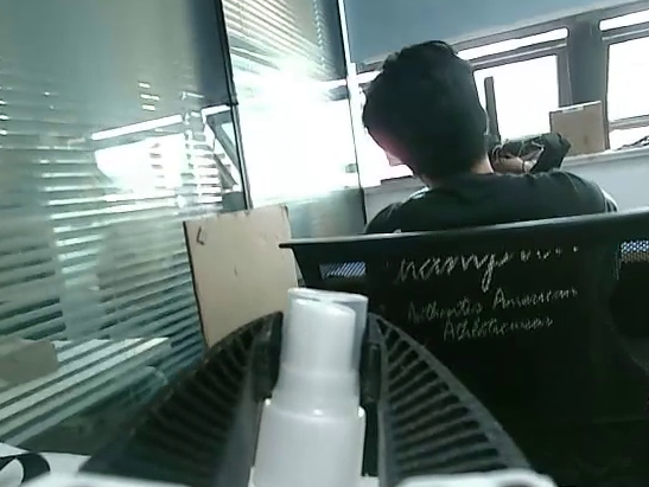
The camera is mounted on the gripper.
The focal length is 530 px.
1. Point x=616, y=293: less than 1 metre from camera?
yep
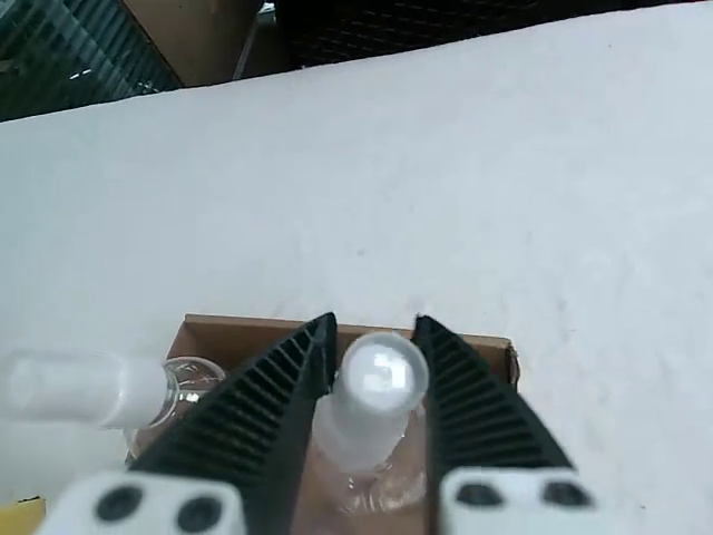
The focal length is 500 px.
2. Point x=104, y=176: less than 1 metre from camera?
yep
